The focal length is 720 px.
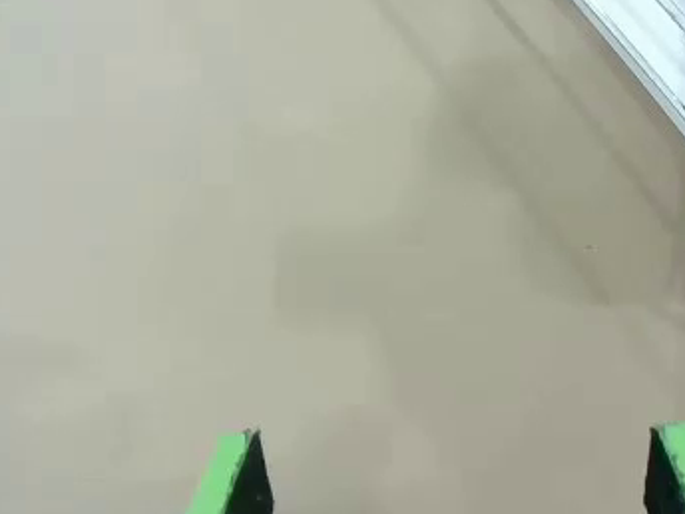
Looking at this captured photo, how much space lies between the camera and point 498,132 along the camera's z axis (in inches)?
10.52

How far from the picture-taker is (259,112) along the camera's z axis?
0.30 m

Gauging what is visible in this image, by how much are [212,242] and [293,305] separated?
0.04 m

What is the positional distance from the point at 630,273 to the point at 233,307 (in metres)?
0.15

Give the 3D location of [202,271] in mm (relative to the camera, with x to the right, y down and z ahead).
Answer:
(-58, 6, 293)

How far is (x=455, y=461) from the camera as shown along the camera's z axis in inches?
10.10

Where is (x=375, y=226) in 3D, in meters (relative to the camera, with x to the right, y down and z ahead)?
(0.013, -0.012, 0.276)

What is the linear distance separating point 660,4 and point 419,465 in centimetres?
20.2

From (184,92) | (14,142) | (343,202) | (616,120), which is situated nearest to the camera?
(616,120)

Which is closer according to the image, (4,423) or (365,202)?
(365,202)

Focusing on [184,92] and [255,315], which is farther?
[184,92]

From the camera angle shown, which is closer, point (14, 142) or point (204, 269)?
point (204, 269)

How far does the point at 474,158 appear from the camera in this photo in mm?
268

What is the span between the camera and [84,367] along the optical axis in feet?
1.00

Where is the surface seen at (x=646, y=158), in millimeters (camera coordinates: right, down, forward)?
(114, -37, 250)

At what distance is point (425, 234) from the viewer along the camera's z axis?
0.886 feet

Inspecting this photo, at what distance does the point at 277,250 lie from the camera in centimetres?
28.6

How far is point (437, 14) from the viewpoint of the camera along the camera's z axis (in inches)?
11.03

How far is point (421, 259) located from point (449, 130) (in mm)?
52

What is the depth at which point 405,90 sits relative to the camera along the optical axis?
0.917 feet

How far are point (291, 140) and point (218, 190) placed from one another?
0.123 ft

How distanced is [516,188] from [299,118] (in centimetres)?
9.3

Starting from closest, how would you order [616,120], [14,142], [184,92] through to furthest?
1. [616,120]
2. [184,92]
3. [14,142]
